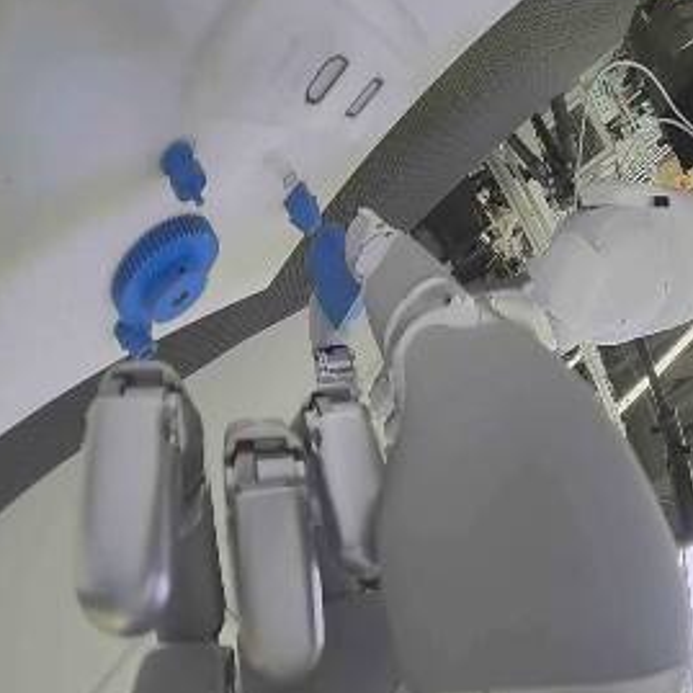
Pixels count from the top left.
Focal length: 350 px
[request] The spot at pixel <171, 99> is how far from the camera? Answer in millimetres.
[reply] About 110 mm
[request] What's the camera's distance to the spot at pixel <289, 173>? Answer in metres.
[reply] About 0.185 m
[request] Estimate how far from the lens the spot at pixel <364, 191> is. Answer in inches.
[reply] About 14.0 in
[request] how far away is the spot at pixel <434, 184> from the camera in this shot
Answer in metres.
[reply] About 0.502 m
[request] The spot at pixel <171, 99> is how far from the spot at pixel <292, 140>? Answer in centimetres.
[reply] About 8.6 cm
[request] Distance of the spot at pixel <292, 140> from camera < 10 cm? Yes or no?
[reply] No
